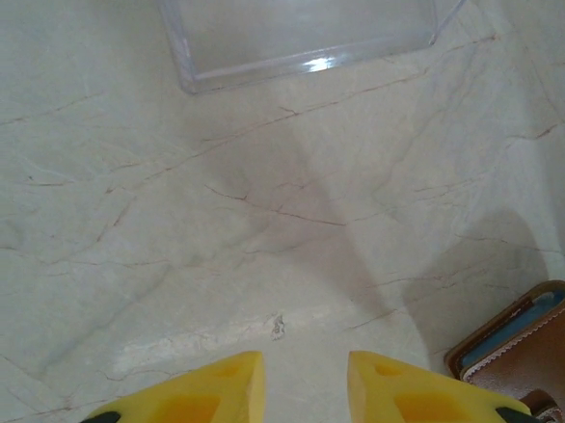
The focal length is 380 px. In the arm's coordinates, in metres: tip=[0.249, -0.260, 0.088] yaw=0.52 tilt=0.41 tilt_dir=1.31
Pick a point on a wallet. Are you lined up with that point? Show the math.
Wallet: pixel (534, 356)
Spot straight below the gripper: (255, 284)
Gap right in the picture ≈ 0.131 m
Gap up in the picture ≈ -0.041 m
Picture right, in the arm's axes = (cos(yaw), sin(yaw)) = (cos(0.52), sin(0.52)) = (0.868, 0.497)
Picture up, in the arm's axes = (-sin(yaw), cos(yaw)) = (-0.497, 0.868)
Move = gap right * picture right + gap up * picture up = 0.131 * (0.868, 0.497) + (-0.041) * (-0.497, 0.868) = (0.134, 0.030) m
Target = tip + move = (0.249, -0.260) + (0.134, 0.030) = (0.383, -0.230) m
Distance to move = sqrt(0.134^2 + 0.030^2) = 0.137 m
Lined up (within 0.02 m)? 0.137 >= 0.02, so no
